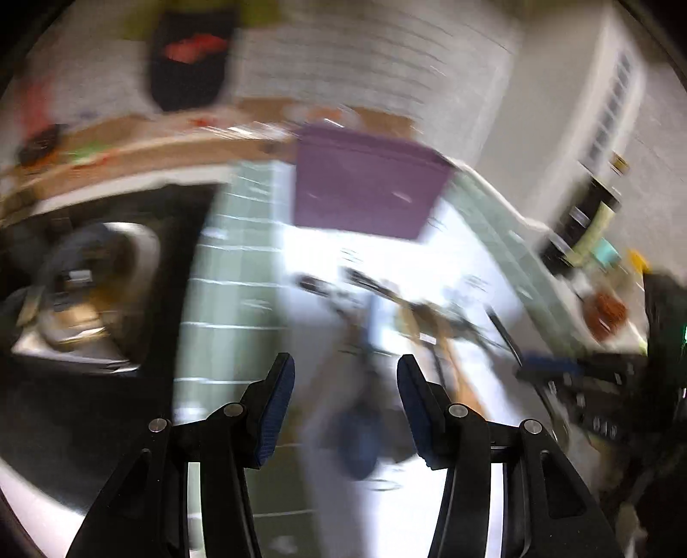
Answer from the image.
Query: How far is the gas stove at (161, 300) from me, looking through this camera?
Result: 7.6 in.
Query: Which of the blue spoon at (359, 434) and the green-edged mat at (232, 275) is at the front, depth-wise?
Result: The blue spoon.
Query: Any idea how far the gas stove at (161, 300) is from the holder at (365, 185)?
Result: 9.1 in.
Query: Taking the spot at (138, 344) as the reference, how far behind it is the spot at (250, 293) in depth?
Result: 2.7 in.
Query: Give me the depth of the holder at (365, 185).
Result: 10.4 in.
